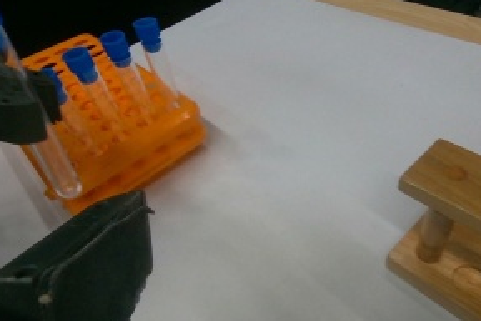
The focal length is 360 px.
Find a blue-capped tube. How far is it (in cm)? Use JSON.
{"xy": [114, 42], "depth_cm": 23.1}
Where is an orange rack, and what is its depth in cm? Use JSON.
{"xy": [117, 170], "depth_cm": 26.8}
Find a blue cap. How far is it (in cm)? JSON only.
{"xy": [77, 57], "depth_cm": 22.3}
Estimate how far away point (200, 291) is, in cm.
23.5
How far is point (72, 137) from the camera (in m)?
0.288
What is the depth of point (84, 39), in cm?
41.1
